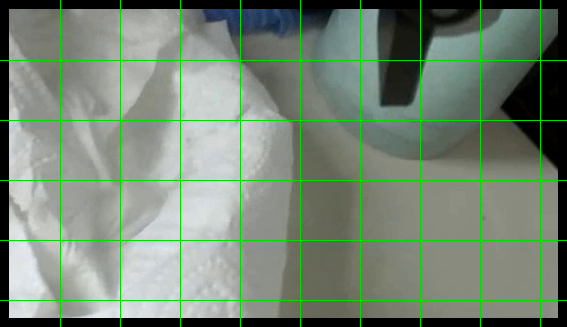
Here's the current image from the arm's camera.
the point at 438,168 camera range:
34 cm.
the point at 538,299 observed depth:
32 cm.
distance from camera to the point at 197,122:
31 cm.
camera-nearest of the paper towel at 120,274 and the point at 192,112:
The paper towel at 120,274.
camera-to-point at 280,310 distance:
28 cm.
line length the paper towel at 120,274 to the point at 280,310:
6 cm.
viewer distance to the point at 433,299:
30 cm.
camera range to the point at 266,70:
33 cm.
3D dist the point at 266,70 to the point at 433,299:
13 cm.
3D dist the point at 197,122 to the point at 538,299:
17 cm.
